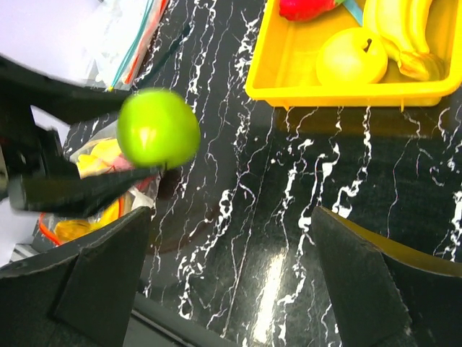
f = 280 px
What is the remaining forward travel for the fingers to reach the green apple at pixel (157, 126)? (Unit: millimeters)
The green apple at pixel (157, 126) is 109 mm ahead.
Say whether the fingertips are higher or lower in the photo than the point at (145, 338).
The fingertips are higher in the photo.
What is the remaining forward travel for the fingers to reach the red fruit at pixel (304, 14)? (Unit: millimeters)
The red fruit at pixel (304, 14) is 363 mm ahead.
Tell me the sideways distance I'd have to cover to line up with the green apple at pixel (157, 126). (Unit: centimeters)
Estimate: 6.3 cm left.
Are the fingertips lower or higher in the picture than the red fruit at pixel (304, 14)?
The fingertips are lower in the picture.
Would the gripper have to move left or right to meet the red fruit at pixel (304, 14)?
Hmm, right.
